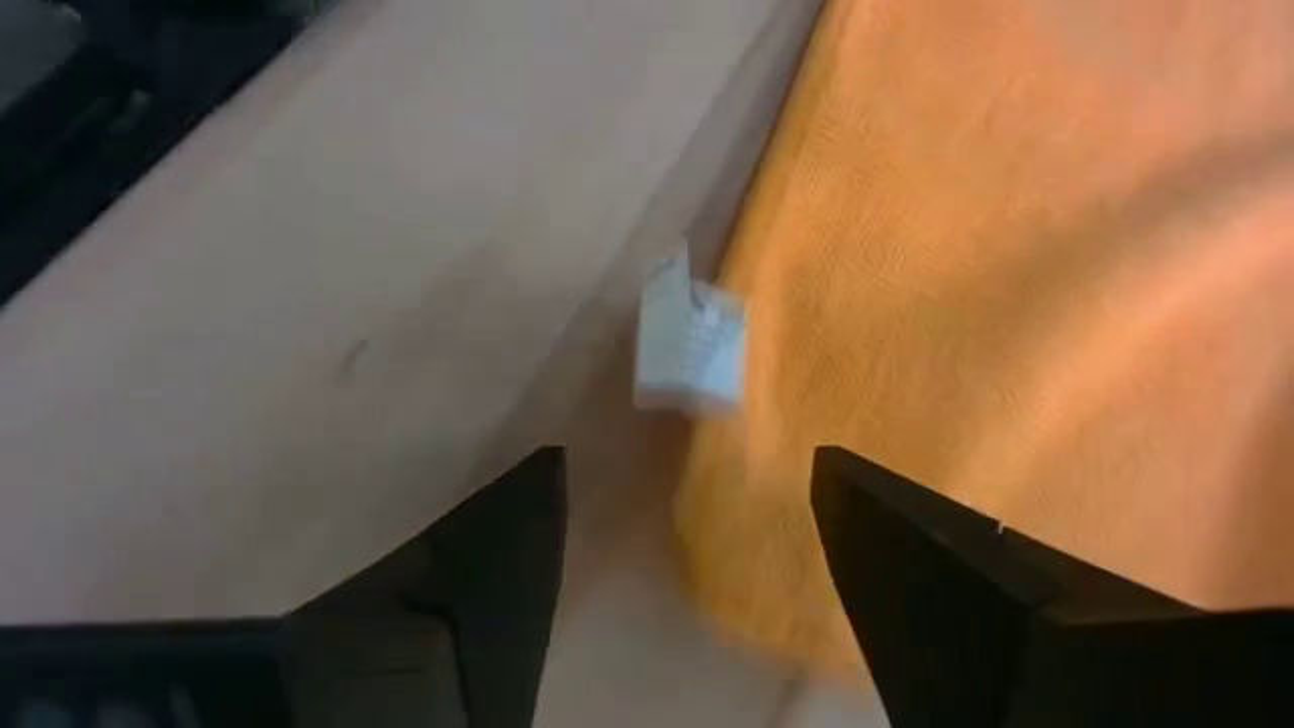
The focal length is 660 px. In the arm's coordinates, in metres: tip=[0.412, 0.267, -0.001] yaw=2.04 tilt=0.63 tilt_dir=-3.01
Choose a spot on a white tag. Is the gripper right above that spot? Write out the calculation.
White tag: pixel (690, 354)
Spot straight below the gripper: (690, 478)
Offset right in the image ≈ -0.004 m
Offset up in the image ≈ 0.019 m
Image right, in the arm's axes = (cos(yaw), sin(yaw)) = (cos(2.04), sin(2.04)) = (-0.452, 0.892)
Image up, in the arm's axes = (-sin(yaw), cos(yaw)) = (-0.892, -0.452)
Move = offset right × image right + offset up × image up = -0.004 × (-0.452, 0.892) + 0.019 × (-0.892, -0.452) = (-0.015, -0.012) m
Goal = tip + move = (0.412, 0.267) + (-0.015, -0.012) = (0.397, 0.255) m
Length of the move = √((-0.015)² + (-0.012)²) = 0.019 m
Lined up (within 0.02 m)? 0.019 < 0.02, so yes
